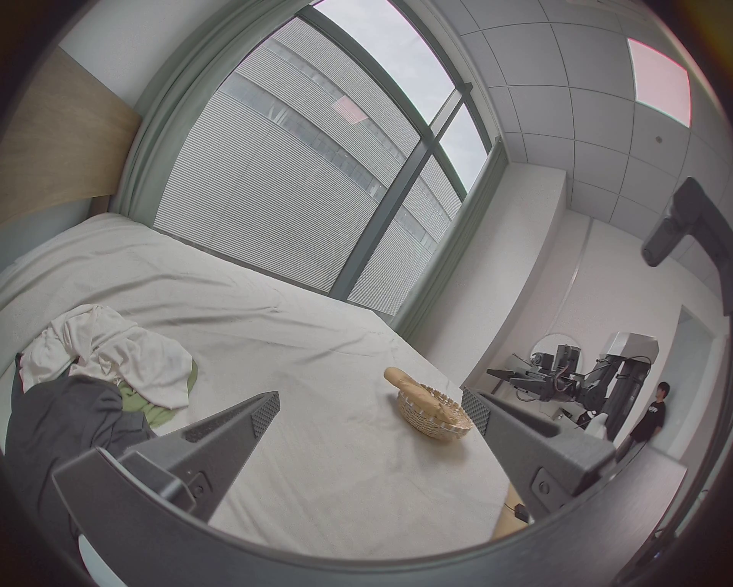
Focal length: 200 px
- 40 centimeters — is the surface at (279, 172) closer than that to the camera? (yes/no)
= no
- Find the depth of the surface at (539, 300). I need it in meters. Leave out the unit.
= 1.926
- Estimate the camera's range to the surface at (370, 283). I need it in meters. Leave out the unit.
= 1.710
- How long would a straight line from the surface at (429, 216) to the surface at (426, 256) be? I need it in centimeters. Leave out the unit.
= 41.2
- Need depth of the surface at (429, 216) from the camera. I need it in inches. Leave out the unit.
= 69.5
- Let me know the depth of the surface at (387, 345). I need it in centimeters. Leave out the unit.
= 114.8
